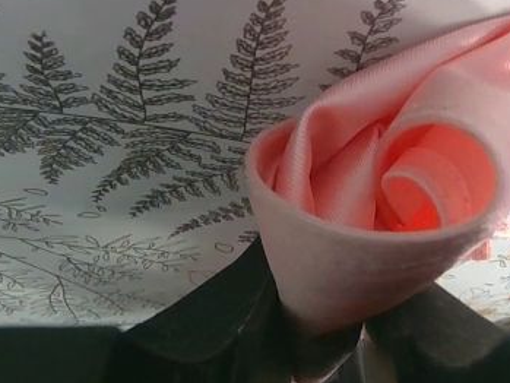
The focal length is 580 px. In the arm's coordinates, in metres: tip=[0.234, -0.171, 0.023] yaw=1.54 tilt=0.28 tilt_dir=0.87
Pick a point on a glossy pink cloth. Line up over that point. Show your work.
Glossy pink cloth: pixel (406, 164)
Going straight down, the gripper lands at: (318, 192)
Gap right in the image ≈ 0.013 m
Gap up in the image ≈ 0.048 m
Image right, in the arm's axes = (cos(yaw), sin(yaw)) = (cos(1.54), sin(1.54)) = (0.031, 1.000)
Image up, in the arm's axes = (-sin(yaw), cos(yaw)) = (-1.000, 0.031)
Move = gap right × image right + gap up × image up = 0.013 × (0.031, 1.000) + 0.048 × (-1.000, 0.031) = (-0.048, 0.014) m
New position = tip + move = (0.234, -0.171) + (-0.048, 0.014) = (0.186, -0.157) m
Length of the move = √((-0.048)² + 0.014²) = 0.050 m
Lined up before moving (within 0.02 m)? 0.050 ≥ 0.02, so no
